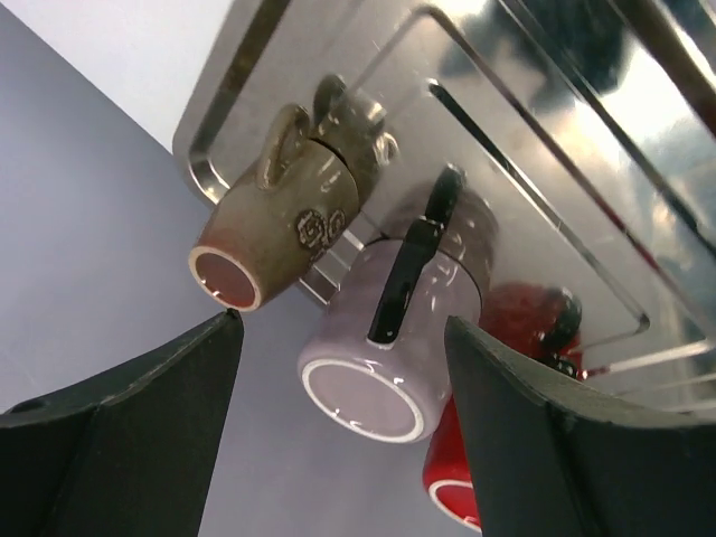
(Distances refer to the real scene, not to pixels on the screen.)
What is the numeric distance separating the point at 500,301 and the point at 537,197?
75mm

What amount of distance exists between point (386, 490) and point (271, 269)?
0.228m

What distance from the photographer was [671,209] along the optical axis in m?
0.188

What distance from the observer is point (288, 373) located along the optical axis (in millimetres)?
332

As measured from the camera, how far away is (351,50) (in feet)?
0.664

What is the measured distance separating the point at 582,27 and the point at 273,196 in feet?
0.471

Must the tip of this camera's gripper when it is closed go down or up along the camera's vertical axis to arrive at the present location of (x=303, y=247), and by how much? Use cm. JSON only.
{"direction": "up", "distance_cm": 3.0}

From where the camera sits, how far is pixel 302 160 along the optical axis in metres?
0.227

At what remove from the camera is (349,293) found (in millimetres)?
241

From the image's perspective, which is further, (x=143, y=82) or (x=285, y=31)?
(x=143, y=82)

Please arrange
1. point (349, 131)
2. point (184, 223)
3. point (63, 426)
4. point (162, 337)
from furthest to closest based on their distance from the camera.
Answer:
point (184, 223)
point (162, 337)
point (349, 131)
point (63, 426)

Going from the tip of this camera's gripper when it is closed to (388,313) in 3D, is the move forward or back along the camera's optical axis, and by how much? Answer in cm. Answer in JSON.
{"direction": "forward", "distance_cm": 5.6}

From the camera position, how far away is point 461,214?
0.772 ft

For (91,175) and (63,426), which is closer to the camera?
(63,426)

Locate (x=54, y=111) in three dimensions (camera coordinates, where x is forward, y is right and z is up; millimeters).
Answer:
(310, -215, 116)

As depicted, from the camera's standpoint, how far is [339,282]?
31.3cm

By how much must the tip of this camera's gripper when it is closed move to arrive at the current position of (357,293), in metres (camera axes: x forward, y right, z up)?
(0.086, 0.006, 0.006)

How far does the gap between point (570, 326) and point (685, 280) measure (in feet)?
0.207

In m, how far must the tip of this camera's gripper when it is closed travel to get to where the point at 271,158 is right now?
0.099

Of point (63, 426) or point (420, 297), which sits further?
point (420, 297)

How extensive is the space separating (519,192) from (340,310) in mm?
107

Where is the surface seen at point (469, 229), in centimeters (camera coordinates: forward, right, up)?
(24.0, 6.2, 2.4)

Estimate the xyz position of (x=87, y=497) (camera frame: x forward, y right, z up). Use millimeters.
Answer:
(69, -42, -35)

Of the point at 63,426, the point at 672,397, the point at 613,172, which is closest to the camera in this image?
the point at 63,426

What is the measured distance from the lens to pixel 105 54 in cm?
26.7

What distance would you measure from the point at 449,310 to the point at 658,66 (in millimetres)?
136

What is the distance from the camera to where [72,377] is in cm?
25.6
